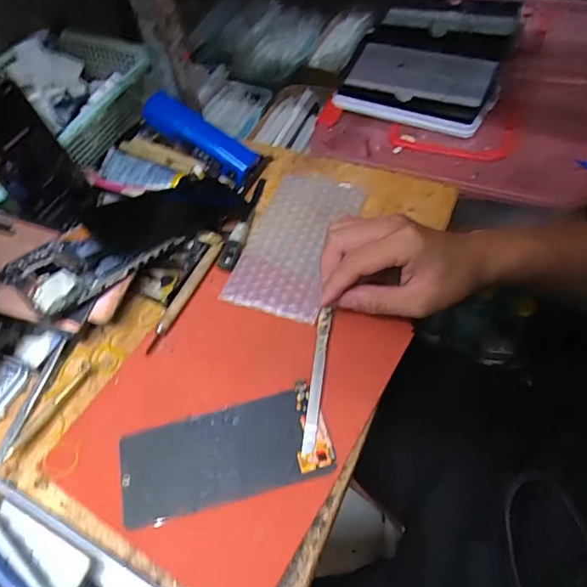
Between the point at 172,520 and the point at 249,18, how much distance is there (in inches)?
28.98

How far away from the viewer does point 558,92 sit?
58.0cm

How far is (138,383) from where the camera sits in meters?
0.420

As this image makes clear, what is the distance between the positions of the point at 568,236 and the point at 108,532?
16.41 inches

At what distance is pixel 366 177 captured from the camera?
1.706 feet

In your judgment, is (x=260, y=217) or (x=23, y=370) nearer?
(x=23, y=370)

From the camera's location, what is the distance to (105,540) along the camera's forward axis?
0.352m

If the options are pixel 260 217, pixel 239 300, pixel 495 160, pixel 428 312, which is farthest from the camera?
pixel 495 160

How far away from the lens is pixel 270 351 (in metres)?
0.430

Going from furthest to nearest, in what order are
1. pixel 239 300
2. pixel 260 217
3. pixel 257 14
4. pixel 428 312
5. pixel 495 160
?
pixel 257 14
pixel 495 160
pixel 260 217
pixel 239 300
pixel 428 312

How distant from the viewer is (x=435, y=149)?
57.7cm

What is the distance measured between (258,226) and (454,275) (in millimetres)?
195

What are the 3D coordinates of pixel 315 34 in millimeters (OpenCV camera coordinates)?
(35, -418, 817)

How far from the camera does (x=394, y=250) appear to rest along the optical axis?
379mm

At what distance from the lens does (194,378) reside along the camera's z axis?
1.398ft

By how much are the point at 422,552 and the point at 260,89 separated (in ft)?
2.168

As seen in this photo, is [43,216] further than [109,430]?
Yes

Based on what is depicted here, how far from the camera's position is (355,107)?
2.008 feet

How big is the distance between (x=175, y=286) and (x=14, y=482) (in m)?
0.202

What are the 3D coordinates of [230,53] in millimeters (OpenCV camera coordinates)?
(-102, -387, 809)

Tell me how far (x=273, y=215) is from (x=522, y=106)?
318mm

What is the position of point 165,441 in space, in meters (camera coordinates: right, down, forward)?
(-0.100, 0.115, 0.384)

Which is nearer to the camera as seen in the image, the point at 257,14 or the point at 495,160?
the point at 495,160
